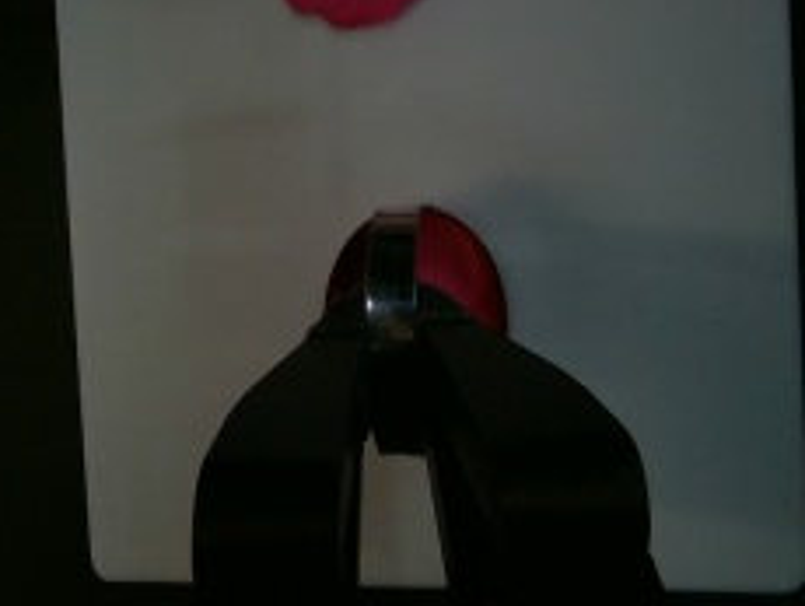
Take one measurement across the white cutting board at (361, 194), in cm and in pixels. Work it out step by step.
True span ≈ 27.3 cm
Edge pixels: (71, 200), (792, 187)
Span in the image = sqrt((792 - 71)^2 + (200 - 187)^2) = 721 px
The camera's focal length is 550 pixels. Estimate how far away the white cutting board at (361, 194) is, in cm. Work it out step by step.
Distance = focal length * true span / span in the image = 550 * 27.3 / 721 = 20.8 cm
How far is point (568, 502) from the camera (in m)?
0.070
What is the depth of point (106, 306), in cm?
22.8
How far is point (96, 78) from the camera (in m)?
0.225
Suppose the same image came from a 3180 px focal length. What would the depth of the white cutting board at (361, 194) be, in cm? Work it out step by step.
Distance = focal length * true span / span in the image = 3180 * 27.3 / 721 = 120.4 cm
